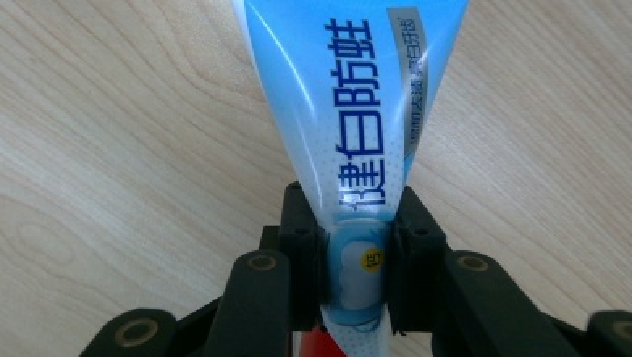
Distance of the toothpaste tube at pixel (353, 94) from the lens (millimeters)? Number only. 72
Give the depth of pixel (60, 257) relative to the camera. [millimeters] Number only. 144
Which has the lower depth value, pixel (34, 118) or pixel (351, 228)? pixel (351, 228)
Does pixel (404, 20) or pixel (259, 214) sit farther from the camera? pixel (259, 214)
